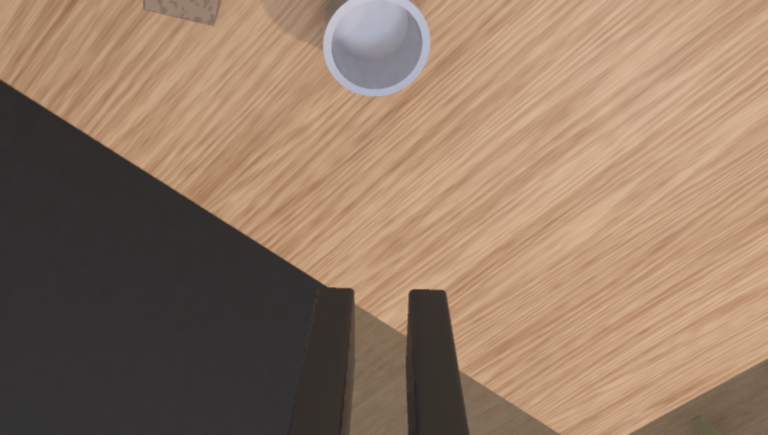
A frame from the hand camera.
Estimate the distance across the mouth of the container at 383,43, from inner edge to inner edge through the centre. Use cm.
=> about 4 centimetres
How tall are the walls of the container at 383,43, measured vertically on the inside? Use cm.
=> about 3 centimetres
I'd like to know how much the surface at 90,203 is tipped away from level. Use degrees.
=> about 90 degrees
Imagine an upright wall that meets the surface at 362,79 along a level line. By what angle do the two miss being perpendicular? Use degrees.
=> about 88 degrees
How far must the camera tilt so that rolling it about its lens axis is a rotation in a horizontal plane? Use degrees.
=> about 38 degrees
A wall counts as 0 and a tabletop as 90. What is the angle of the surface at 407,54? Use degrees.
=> about 4 degrees
